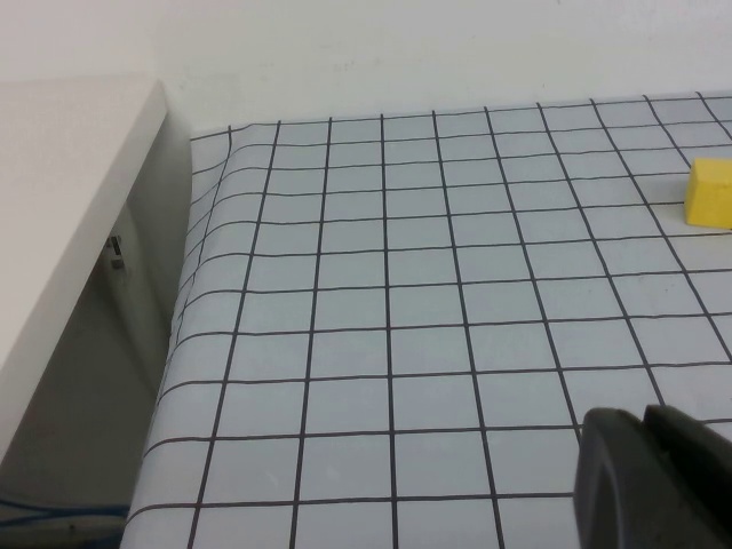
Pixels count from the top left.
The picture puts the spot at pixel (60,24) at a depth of 62.8 cm.
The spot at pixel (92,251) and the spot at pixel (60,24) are 26.8 cm apart.
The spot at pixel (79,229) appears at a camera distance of 46.5 cm.
